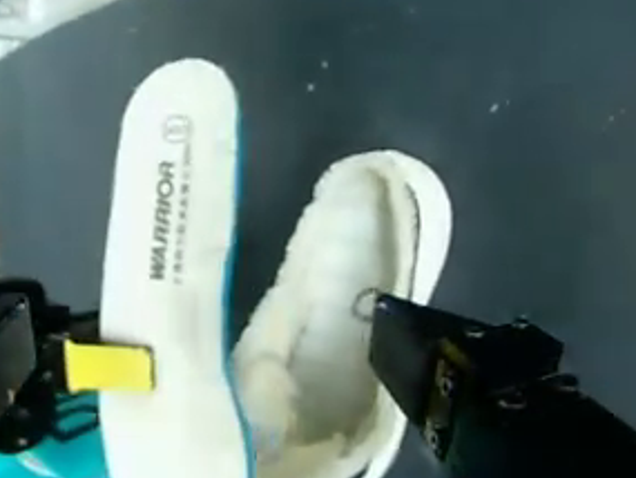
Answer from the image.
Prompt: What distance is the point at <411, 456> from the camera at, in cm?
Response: The depth is 32.0 cm.

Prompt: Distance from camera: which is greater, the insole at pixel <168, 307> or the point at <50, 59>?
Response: The point at <50, 59> sits farther back.

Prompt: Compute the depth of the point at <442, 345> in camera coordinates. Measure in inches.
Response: The camera is 3.4 in from the point at <442, 345>.

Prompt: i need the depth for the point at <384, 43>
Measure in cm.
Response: Around 26.6 cm.

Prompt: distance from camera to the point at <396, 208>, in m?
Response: Approximately 0.240 m.

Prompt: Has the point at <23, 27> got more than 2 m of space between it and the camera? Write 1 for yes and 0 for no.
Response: 0

